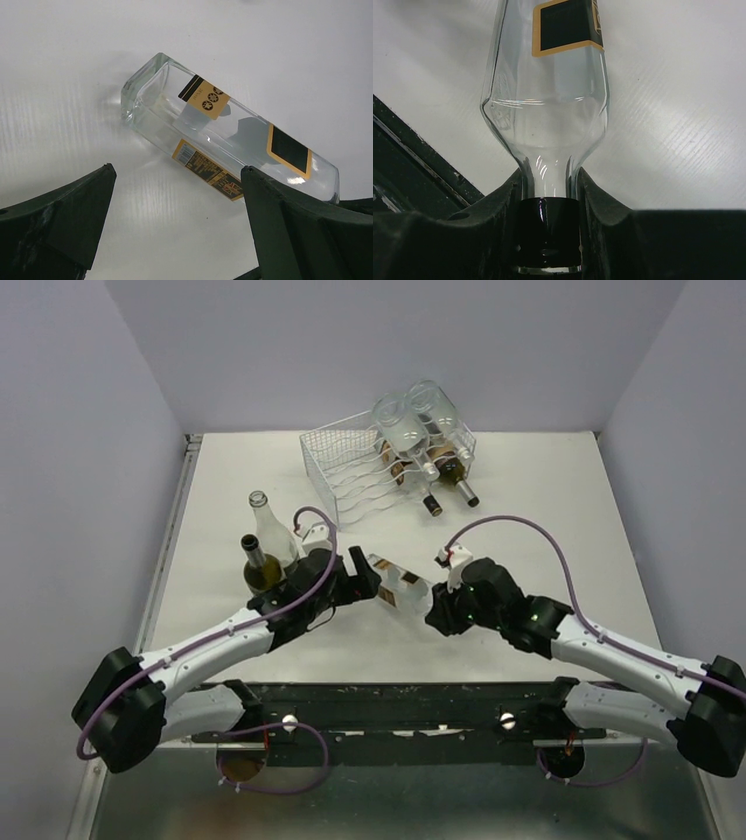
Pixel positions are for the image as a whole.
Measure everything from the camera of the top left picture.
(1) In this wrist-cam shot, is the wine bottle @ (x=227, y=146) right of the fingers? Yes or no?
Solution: Yes
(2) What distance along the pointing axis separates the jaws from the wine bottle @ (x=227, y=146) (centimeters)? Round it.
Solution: 3
